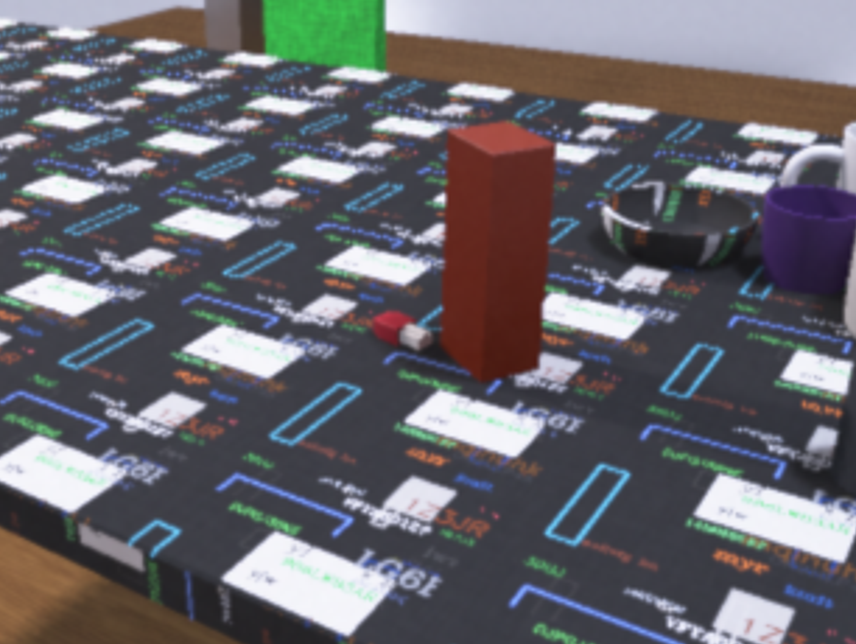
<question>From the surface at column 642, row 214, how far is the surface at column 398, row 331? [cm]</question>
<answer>26.9</answer>
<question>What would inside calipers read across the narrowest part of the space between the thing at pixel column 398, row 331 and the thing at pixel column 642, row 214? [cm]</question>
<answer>18.6</answer>
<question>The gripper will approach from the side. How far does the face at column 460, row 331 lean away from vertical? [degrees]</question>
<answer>0</answer>
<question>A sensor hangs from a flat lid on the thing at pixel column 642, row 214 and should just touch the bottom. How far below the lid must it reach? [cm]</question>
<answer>2.5</answer>
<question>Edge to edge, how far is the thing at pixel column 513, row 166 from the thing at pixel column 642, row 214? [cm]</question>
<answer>14.8</answer>
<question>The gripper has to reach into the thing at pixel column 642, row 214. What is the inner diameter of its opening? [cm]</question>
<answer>9.7</answer>
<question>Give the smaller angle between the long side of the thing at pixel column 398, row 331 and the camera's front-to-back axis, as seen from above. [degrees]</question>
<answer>47</answer>
